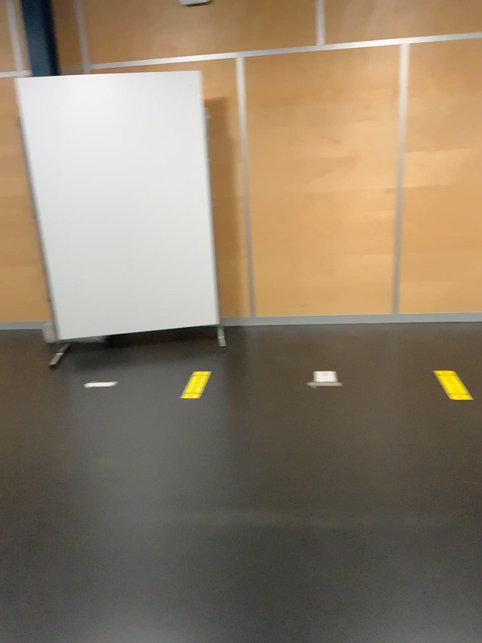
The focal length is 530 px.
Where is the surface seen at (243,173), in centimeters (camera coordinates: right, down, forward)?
(3, -109, 414)

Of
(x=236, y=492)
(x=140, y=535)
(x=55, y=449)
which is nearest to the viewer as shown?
(x=140, y=535)

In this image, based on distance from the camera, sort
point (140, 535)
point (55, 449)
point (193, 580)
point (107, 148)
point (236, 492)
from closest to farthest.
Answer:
1. point (193, 580)
2. point (140, 535)
3. point (236, 492)
4. point (55, 449)
5. point (107, 148)

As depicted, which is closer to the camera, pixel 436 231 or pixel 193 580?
pixel 193 580

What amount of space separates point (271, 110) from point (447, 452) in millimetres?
2714

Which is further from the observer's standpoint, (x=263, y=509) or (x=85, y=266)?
(x=85, y=266)

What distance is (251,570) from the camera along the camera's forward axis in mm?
1891

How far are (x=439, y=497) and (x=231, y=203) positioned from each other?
274cm

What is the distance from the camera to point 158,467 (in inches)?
100

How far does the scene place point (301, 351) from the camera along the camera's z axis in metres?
3.84

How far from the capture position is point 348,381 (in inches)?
131

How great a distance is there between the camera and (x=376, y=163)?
157 inches

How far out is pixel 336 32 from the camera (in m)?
3.80

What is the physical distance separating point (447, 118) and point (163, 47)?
6.97ft

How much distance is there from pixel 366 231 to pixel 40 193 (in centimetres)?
244

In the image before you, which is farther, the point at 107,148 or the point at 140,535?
the point at 107,148

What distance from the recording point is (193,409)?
3109 millimetres

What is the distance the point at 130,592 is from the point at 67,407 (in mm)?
1577

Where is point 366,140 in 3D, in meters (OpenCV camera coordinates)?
(0.94, -1.29, 3.95)

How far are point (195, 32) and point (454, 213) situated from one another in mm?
2337

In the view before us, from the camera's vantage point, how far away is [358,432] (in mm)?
2746

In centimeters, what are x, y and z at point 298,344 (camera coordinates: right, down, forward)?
(44, 22, 399)

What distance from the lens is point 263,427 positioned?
287 centimetres
